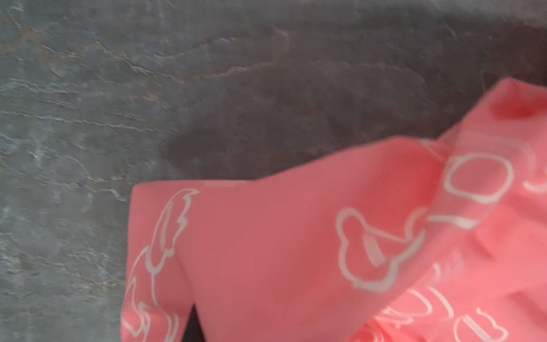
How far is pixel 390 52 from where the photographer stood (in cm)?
25.8

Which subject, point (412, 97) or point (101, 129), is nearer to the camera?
point (101, 129)

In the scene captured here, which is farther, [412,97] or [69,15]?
[412,97]

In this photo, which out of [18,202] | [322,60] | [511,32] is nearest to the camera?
[18,202]

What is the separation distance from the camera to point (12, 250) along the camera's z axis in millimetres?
200

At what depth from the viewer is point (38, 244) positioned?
0.20 meters

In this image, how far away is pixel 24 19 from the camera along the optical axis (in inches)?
8.07

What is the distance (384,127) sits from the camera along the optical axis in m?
0.25

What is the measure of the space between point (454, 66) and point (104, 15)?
0.25m

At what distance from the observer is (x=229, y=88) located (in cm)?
23.3

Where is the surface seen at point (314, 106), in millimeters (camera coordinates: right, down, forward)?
(26, -42, 244)

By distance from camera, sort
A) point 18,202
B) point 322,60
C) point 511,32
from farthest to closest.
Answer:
point 511,32, point 322,60, point 18,202

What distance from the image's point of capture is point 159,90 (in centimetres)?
22.3

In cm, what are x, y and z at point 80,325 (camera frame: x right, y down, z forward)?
(-11.9, 8.9, 20.8)

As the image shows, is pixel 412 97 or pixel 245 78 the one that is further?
pixel 412 97

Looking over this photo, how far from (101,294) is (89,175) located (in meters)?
0.07

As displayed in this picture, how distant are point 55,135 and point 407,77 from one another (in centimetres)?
24.2

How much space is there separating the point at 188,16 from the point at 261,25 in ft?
0.17

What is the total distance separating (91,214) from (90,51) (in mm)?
103

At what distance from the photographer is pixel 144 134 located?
0.720ft

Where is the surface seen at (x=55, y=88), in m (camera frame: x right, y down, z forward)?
(-0.146, -0.051, 0.208)

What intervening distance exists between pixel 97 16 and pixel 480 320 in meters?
0.30

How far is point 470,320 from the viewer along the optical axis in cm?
24.5
